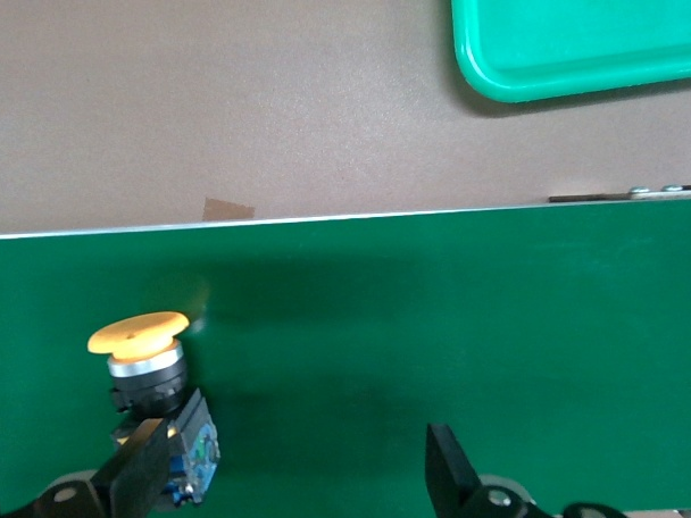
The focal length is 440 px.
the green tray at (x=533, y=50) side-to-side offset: Right by 12 cm.
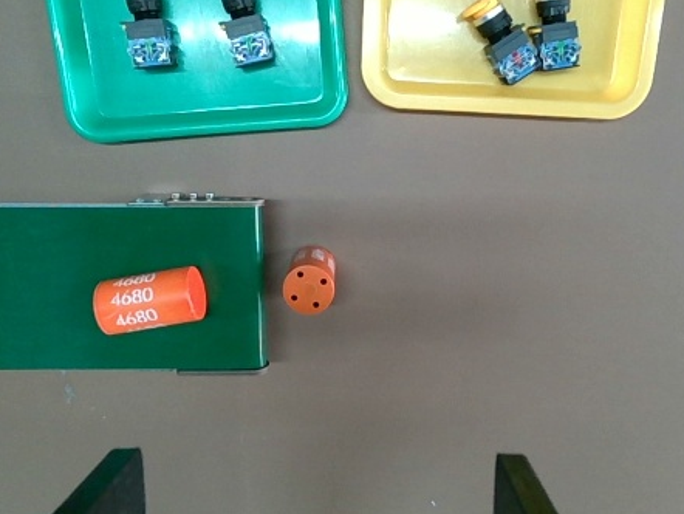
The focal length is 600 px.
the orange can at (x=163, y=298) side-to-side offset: Left by 15 cm.
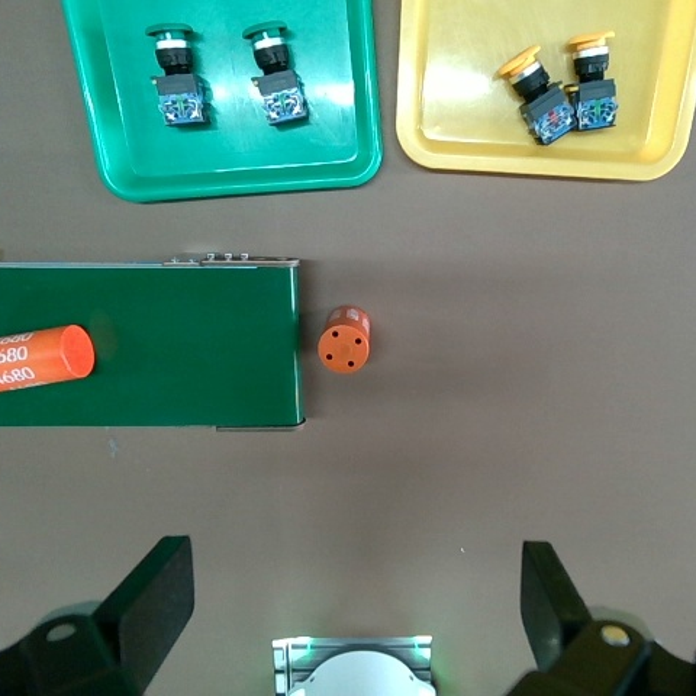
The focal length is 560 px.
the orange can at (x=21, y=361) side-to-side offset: Left by 31 cm.
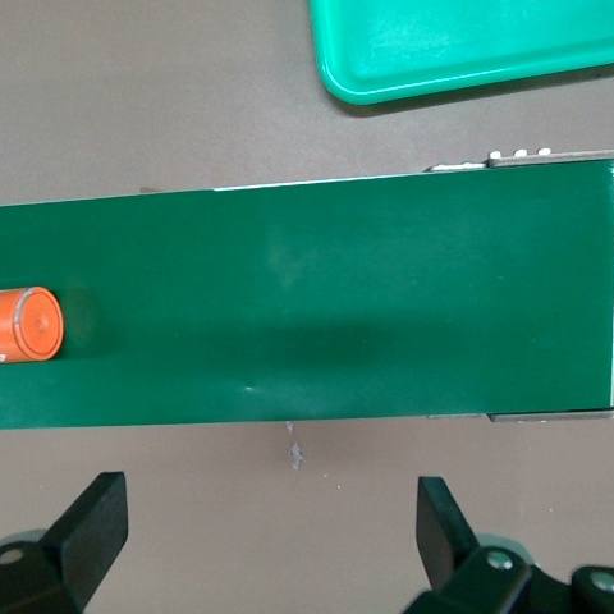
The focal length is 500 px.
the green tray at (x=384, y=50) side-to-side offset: Right by 7 cm.
